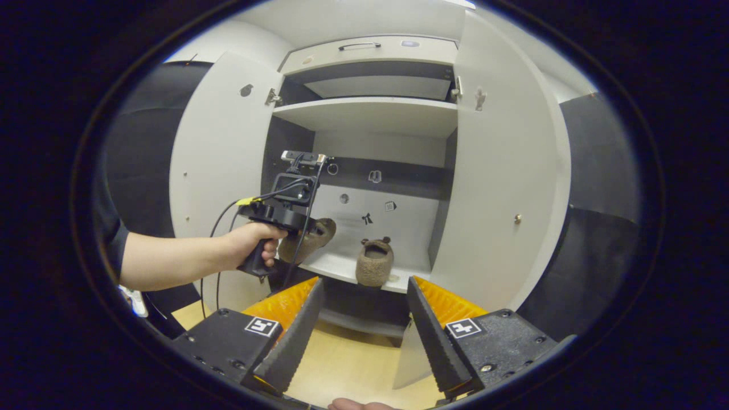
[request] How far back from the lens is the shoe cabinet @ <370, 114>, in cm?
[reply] roughly 41.1 cm
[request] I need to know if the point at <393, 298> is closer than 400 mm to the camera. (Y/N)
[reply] N
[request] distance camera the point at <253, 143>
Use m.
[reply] roughly 0.372 m
